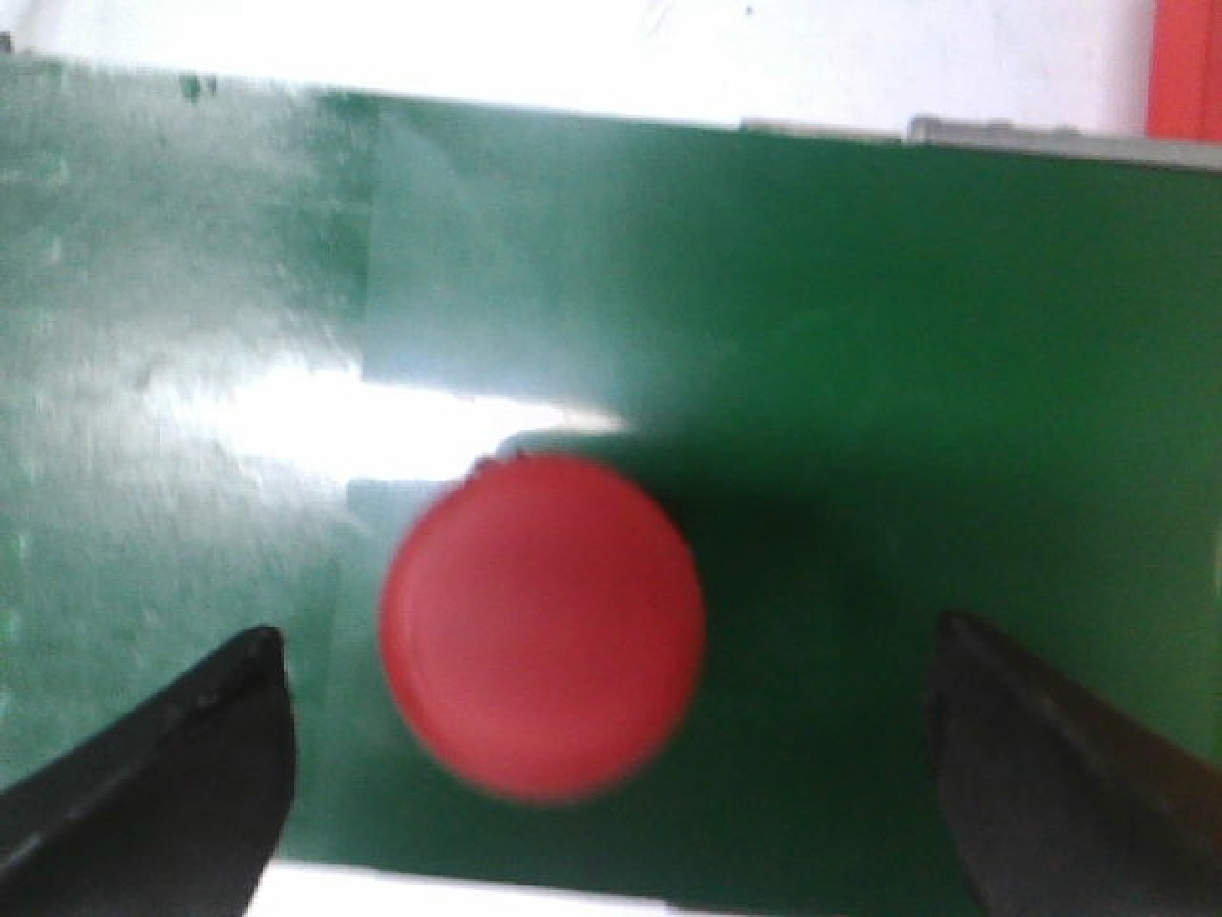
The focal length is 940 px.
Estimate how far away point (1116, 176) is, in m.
0.188
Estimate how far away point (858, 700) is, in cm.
18.4
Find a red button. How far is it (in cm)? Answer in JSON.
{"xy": [545, 610], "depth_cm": 12.6}
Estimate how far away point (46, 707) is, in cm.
18.2
